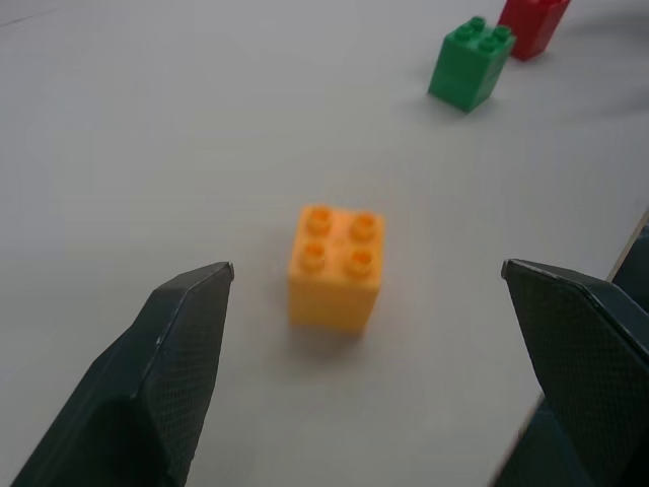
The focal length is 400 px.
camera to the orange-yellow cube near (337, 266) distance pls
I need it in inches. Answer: Around 5.1 in.
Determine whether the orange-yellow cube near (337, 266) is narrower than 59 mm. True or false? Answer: True
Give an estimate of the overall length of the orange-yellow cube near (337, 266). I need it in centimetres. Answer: Around 4.3 cm long.
